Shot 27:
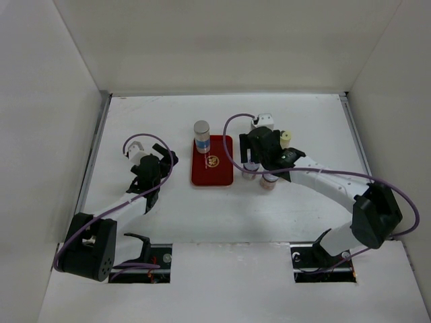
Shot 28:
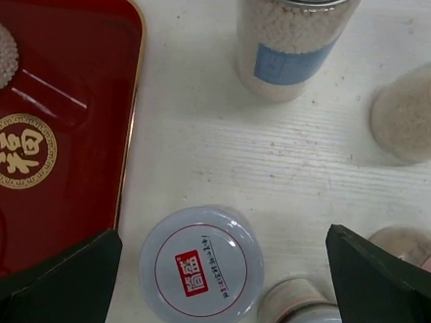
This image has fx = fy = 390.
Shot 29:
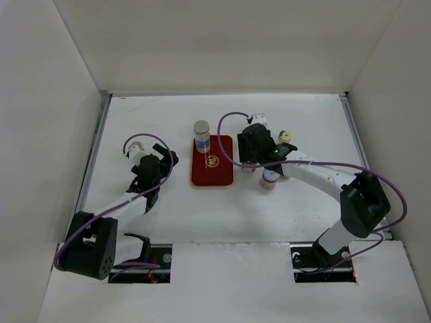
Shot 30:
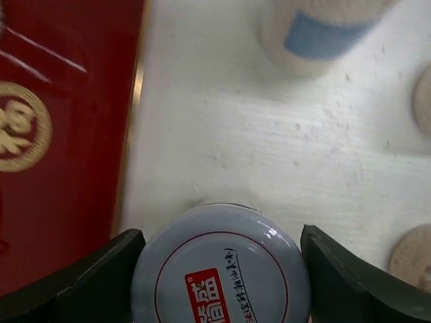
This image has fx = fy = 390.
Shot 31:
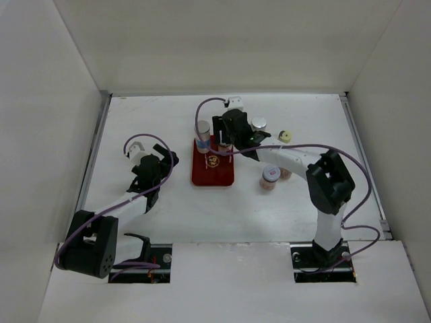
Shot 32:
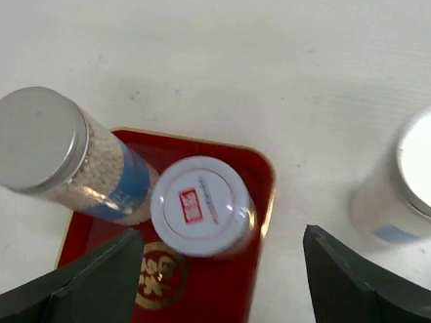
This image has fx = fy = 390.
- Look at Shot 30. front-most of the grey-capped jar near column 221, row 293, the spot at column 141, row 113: The grey-capped jar near column 221, row 293
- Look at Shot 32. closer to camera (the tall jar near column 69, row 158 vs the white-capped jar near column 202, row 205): The white-capped jar
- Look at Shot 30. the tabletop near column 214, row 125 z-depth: 25 cm
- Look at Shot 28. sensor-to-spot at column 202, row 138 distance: 28 cm
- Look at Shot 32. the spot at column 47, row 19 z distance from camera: 43 cm
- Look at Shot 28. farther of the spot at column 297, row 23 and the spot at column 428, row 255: The spot at column 428, row 255
